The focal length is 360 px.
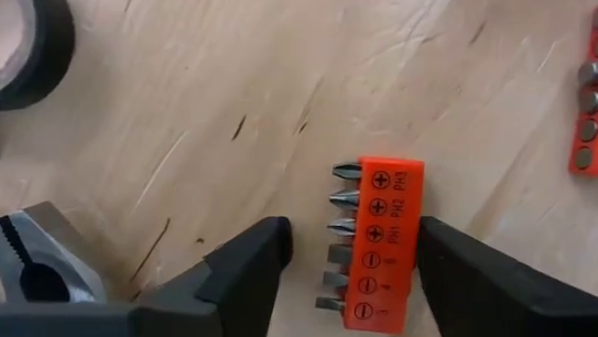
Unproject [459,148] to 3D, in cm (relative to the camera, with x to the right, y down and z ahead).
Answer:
(4.2, -0.5, 9.0)

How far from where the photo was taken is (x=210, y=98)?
90mm

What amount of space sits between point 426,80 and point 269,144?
4.3 centimetres

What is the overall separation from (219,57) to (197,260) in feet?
0.175

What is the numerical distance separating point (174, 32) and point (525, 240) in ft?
0.347

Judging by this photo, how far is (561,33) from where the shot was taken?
0.281 feet

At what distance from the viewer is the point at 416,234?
9.2 centimetres

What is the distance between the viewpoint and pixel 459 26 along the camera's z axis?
0.282 ft

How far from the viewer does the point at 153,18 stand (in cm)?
8.7

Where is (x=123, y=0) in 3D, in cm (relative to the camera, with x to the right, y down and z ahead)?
(-4.2, -4.0, 8.7)

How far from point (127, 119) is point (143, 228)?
0.028 m

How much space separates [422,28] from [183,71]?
0.060 metres

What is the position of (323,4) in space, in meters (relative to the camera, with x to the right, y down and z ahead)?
(0.006, -0.040, 0.086)

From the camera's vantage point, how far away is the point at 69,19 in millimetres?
90

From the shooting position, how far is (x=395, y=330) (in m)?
0.095

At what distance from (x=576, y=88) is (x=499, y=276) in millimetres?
58

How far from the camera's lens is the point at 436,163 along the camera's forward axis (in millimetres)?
91

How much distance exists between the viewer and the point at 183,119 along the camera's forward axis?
0.090m
